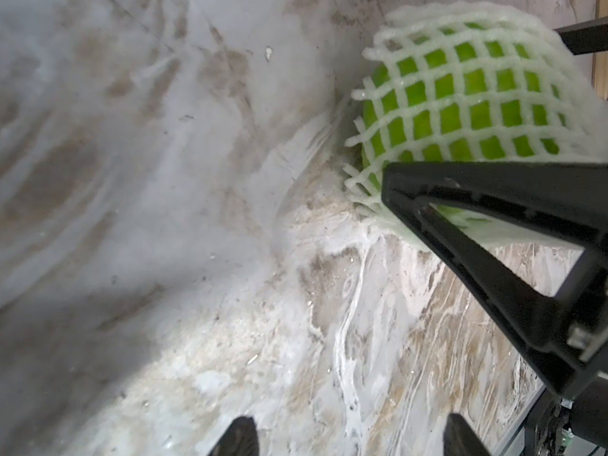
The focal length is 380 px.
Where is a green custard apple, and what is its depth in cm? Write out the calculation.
Pixel: (465, 112)
Edge pixels: (358, 147), (573, 57)
Apparent span = √((573 − 358)² + (147 − 57)²) = 233 px
True span ≈ 7.9 cm
Depth = focal length × true span / apparent span = 380 × 7.9 / 233 = 12.9 cm
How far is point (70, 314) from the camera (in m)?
0.095
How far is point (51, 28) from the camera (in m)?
0.088
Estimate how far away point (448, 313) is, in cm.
22.9
